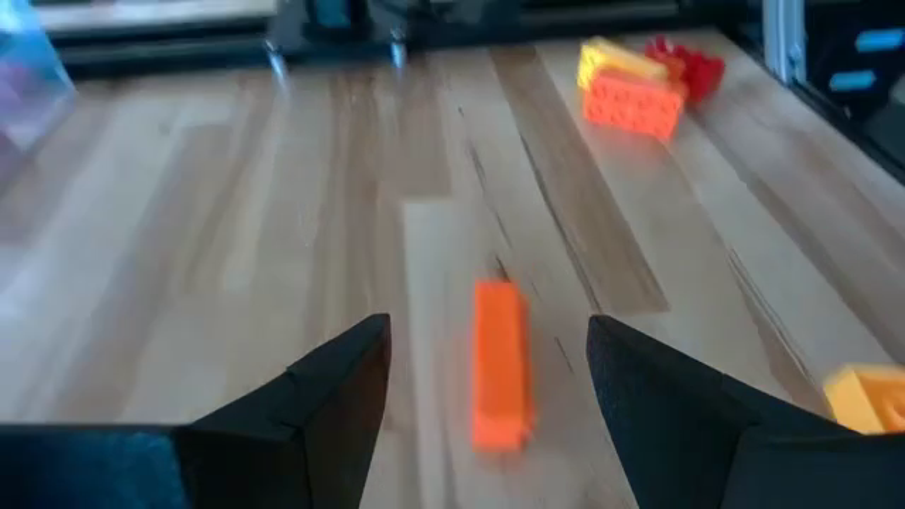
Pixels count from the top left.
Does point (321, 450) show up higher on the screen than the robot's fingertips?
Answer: No.
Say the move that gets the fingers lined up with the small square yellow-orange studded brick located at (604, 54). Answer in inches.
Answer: 3.9 inches to the right / 3.3 inches up.
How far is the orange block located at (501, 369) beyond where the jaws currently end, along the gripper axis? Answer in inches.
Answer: Around 2.3 inches.
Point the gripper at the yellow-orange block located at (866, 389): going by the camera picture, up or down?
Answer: Down.
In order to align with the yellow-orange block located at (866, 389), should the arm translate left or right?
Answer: Right.
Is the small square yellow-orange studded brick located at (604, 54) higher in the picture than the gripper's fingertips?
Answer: Yes.
